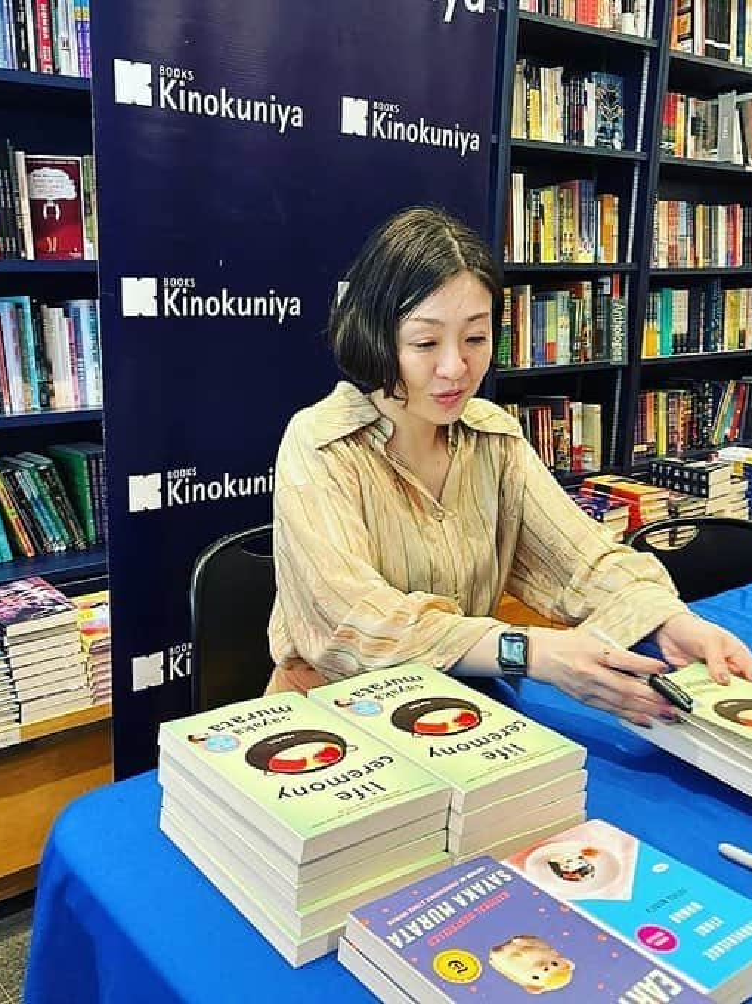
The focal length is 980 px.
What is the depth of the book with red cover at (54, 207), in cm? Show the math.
Edge pixels: (52, 155), (58, 260)
Physical span: about 25.3 cm
Span in pixels = sqrt((58 - 52)^2 + (260 - 155)^2) = 105 px
Distance = focal length * physical span / span in pixels = 980 * 25.3 / 105 = 236.1 cm
